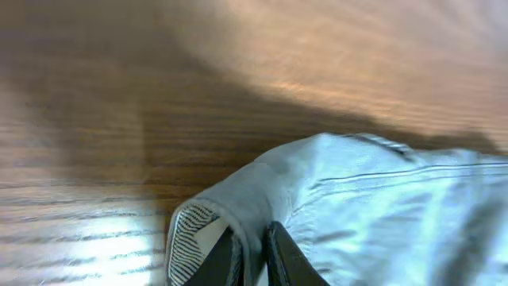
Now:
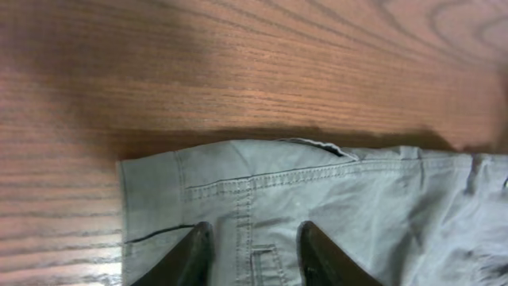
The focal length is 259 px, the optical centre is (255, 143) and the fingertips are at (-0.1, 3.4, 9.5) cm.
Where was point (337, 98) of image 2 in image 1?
[379, 94]
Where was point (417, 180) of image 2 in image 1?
[476, 189]
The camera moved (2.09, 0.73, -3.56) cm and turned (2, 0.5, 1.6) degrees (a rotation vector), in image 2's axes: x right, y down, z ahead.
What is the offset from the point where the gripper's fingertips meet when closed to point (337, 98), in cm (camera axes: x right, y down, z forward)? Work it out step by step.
Match in image 1: (379, 94)
Lens distortion: small
Corrected for the turn = (379, 94) rotated by (-2, -0.5, -1.6) degrees = (374, 100)
Parallax in x = 374 - 337 = 37 px
Pixels from centre = 374 - 255 = 119 px
Depth = (focal length * move right - pixels from centre * move ahead) / parallax = (259 * 2.09 - 119 * (-3.56)) / 37 = (541.31 - (-423.64)) / 37 = 964.95 / 37 = 26.1 cm
Right of the camera = (x - centre x) * depth / focal length = (337 - 255) * 26.1 / 259 = 8.3 cm
Down from the camera = (y - centre y) * depth / focal length = (98 - 143) * 26.1 / 259 = -4.5 cm
Offset = (right, down, depth) - fingertips = (8.3, -4.5, 26.1) - (-0.1, 3.4, 9.5) = (8.4, -7.9, 16.6) cm
Would the fingertips close on that exact spot? no
